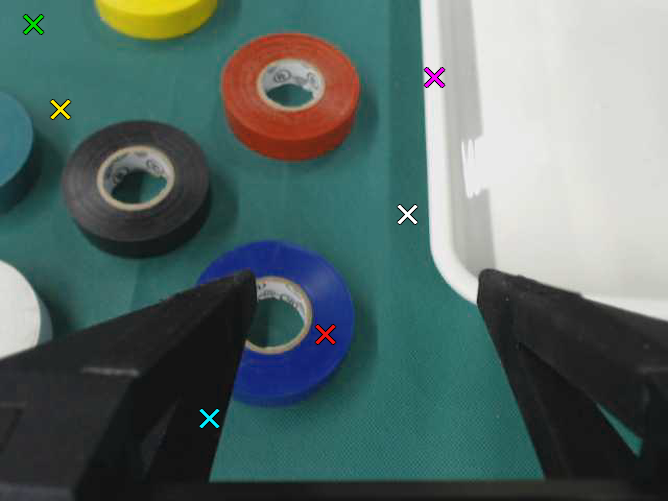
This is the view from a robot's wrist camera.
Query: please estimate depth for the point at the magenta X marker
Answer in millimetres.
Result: About 341mm.
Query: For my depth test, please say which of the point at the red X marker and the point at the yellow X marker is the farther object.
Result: The point at the yellow X marker.
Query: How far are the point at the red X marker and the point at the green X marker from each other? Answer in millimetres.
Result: About 256mm.
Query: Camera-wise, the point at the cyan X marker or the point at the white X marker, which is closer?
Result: The point at the cyan X marker.
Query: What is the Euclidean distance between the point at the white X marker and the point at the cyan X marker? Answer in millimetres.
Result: About 244mm.
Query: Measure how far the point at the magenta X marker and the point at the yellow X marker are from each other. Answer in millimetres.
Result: About 201mm.
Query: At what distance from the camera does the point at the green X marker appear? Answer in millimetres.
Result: About 392mm.
